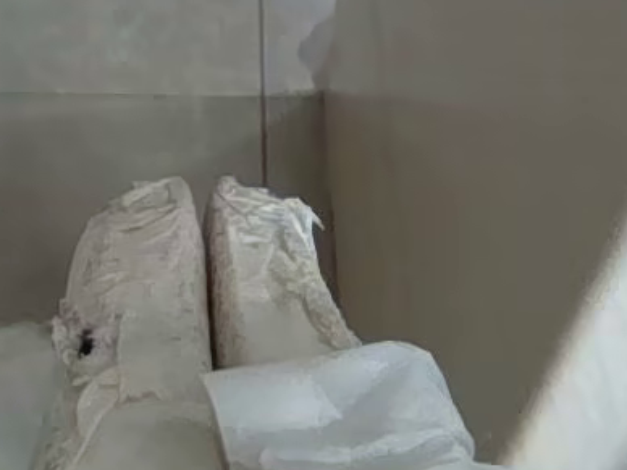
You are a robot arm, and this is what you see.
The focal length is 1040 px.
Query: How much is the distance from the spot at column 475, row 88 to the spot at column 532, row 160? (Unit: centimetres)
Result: 9.5 centimetres
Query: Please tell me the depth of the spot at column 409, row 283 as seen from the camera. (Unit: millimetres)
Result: 606 millimetres
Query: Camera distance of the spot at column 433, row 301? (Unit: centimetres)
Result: 53.7 centimetres
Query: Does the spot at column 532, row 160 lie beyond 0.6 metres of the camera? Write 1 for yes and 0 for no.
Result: 0
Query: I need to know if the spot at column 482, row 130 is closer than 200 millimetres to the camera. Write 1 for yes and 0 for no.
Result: 0
